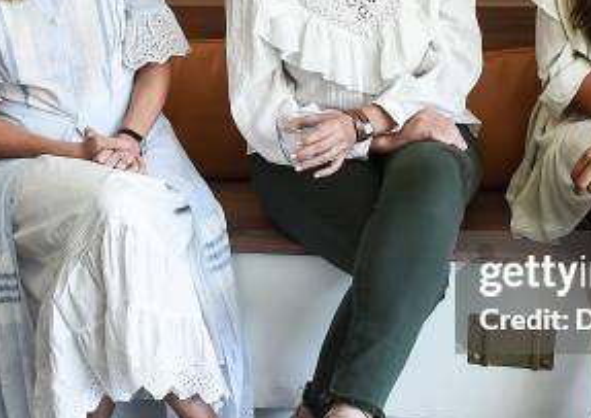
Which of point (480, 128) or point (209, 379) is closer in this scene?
point (209, 379)

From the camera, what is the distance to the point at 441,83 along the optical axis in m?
2.07

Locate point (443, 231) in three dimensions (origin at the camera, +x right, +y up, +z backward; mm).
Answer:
(235, -36, -1790)

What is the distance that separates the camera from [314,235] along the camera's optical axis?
2006mm

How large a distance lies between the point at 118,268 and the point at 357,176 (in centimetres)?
45

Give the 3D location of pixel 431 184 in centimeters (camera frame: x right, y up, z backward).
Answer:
(22, 4, -184)

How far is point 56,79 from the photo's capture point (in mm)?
2097

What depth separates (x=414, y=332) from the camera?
1748 millimetres

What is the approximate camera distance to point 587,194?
1.88 meters

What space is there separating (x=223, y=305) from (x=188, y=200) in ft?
0.65

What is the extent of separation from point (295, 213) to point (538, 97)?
567 millimetres

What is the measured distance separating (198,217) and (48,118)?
0.35 metres

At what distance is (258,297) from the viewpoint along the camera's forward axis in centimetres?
211

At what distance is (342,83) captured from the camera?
2055 millimetres

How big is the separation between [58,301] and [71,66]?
487mm

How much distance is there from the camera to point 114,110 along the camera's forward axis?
7.04 feet

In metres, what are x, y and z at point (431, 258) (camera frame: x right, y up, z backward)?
(0.21, -0.08, -1.76)

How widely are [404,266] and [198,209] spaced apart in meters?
0.46

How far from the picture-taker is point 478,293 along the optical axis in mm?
2012
